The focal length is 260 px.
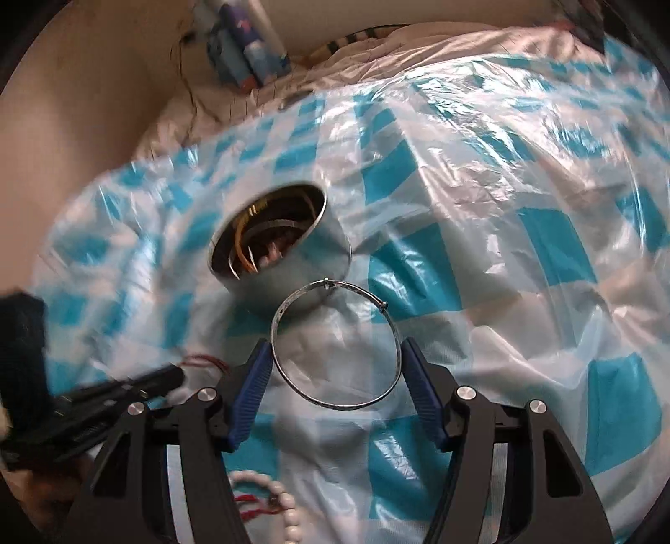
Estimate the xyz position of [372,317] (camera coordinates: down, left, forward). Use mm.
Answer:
(21, -20, 145)

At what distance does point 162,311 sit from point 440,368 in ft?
0.913

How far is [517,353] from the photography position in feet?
0.317

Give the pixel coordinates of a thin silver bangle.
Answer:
(335, 343)

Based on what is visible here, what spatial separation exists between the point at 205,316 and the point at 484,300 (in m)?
0.209

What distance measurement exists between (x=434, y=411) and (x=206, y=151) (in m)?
0.660

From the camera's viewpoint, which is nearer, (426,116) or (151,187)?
(426,116)

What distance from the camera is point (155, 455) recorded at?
0.165 ft

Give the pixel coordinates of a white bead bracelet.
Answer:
[289,514]

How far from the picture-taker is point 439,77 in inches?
11.77

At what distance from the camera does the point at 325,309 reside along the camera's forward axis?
16.3 cm

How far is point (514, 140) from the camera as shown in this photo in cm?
16.4

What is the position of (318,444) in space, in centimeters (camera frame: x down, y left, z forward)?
(8.3, 0.9, 11.2)

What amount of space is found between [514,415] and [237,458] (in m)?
0.148

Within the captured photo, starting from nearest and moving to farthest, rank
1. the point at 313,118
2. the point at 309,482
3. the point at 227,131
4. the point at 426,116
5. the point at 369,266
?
the point at 309,482
the point at 369,266
the point at 426,116
the point at 313,118
the point at 227,131

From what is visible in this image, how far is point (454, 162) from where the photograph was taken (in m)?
0.170

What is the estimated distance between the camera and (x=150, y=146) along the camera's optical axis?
20.13 inches

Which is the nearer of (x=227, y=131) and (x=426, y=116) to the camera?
(x=426, y=116)

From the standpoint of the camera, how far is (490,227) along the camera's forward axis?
134 mm
